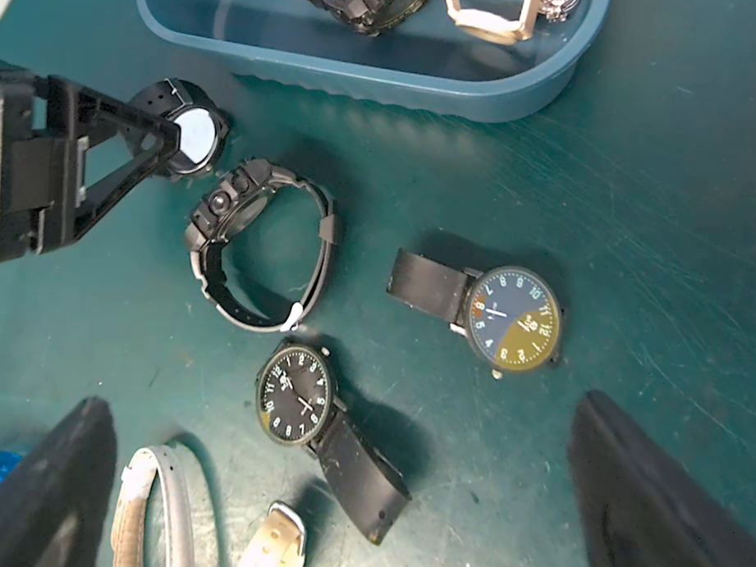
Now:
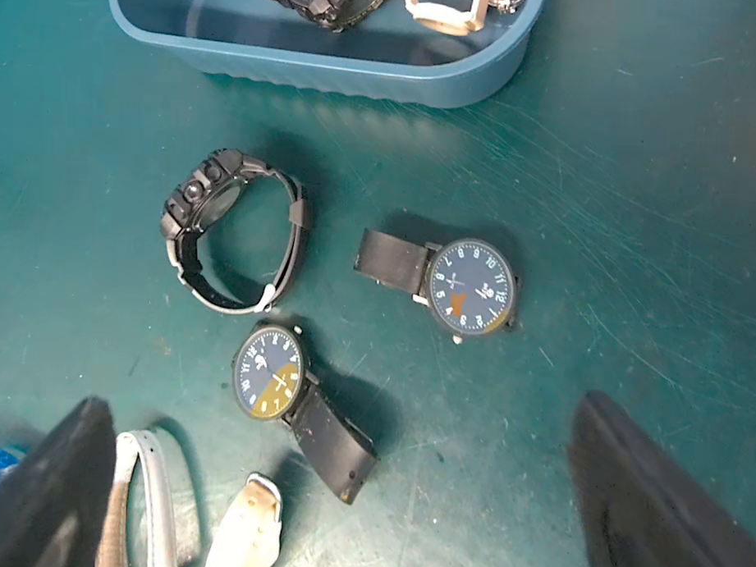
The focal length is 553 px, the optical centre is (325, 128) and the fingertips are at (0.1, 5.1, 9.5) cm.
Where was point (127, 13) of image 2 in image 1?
[154, 10]
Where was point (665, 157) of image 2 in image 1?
[730, 186]
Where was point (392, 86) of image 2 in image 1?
[432, 99]
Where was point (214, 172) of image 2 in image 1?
[242, 183]
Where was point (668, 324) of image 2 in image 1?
[731, 371]
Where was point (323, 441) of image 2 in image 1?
[351, 475]
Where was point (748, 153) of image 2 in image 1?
out of view
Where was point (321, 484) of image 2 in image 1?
[346, 516]
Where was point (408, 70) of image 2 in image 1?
[451, 84]
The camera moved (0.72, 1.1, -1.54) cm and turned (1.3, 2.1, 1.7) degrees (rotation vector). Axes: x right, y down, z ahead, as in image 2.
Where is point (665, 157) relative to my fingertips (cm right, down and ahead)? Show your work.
Same point in image 1: (730, 186)
Lens distortion: small
Corrected for the turn = (730, 186) rotated by (-1.3, -2.1, -1.7) degrees = (702, 186)
Disparity in x = 702 - 665 = 37 px
Pixels from centre = 702 - 325 = 377 px
Depth = (focal length * move right - pixels from centre * move ahead) / disparity = (553 * 0.72 - 377 * (-1.54)) / 37 = (398.16 - (-580.58)) / 37 = 978.74 / 37 = 26.5 cm
Right of the camera = (x - centre x) * depth / focal length = (665 - 325) * 26.5 / 553 = 16.3 cm
Down from the camera = (y - centre y) * depth / focal length = (157 - 128) * 26.5 / 553 = 1.4 cm
From the fingertips = (right, down, depth) - fingertips = (16.3, 1.4, 26.5) - (0.1, 5.1, 9.5) = (16.2, -3.7, 17.0) cm
Between the fingers? no
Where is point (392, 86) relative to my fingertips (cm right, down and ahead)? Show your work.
Same point in image 1: (432, 99)
Lens distortion: small
Corrected for the turn = (432, 99) rotated by (-1.3, -2.1, -1.7) degrees = (410, 109)
Disparity in y = 109 - 86 = 23 px
Pixels from centre = 109 - 128 = -19 px
Depth = (focal length * move down - pixels from centre * move ahead) / disparity = (553 * 1.1 - (-19) * (-1.54)) / 23 = (608.3 - 29.26) / 23 = 579.04 / 23 = 25.2 cm
Right of the camera = (x - centre x) * depth / focal length = (392 - 325) * 25.2 / 553 = 3.1 cm
Down from the camera = (y - centre y) * depth / focal length = (86 - 128) * 25.2 / 553 = -1.9 cm
From the fingertips = (right, down, depth) - fingertips = (3.1, -1.9, 25.2) - (0.1, 5.1, 9.5) = (3.0, -7.0, 15.7) cm
Between the fingers? no
